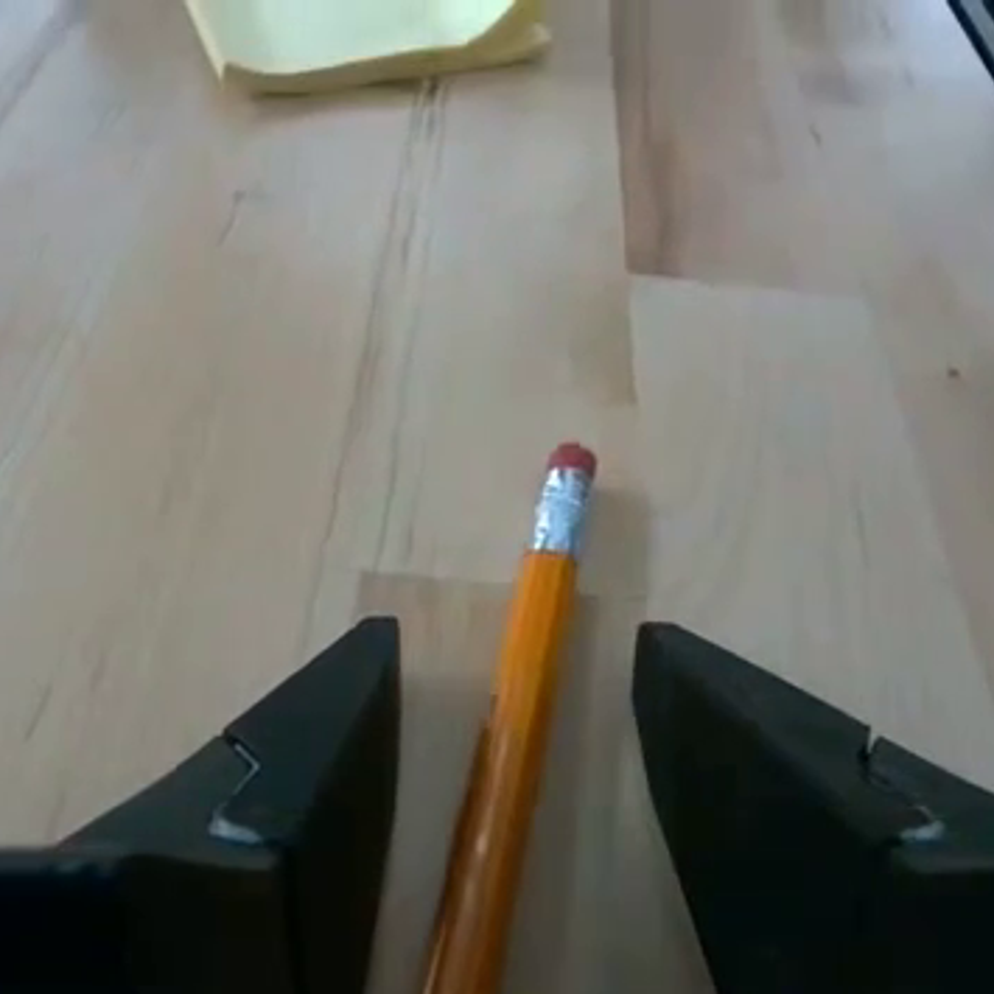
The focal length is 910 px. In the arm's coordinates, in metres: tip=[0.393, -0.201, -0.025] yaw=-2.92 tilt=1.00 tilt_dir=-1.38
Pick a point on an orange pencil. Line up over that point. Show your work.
Orange pencil: pixel (536, 575)
Where the gripper would land: (535, 669)
Offset right in the picture ~ 0.001 m
Offset up in the picture ~ 0.012 m
Picture right, in the arm's axes = (cos(yaw), sin(yaw)) = (cos(-2.92), sin(-2.92)) = (-0.976, -0.220)
Picture up, in the arm's axes = (-sin(yaw), cos(yaw)) = (0.220, -0.976)
Move = offset right * picture right + offset up * picture up = 0.001 * (-0.976, -0.220) + 0.012 * (0.220, -0.976) = (0.002, -0.012) m
Goal = tip + move = (0.393, -0.201) + (0.002, -0.012) = (0.395, -0.213) m
Length of the move = sqrt(0.002**2 + (-0.012)**2) = 0.012 m
Lined up to begin with (within 0.02 m)? 0.012 < 0.02, so yes
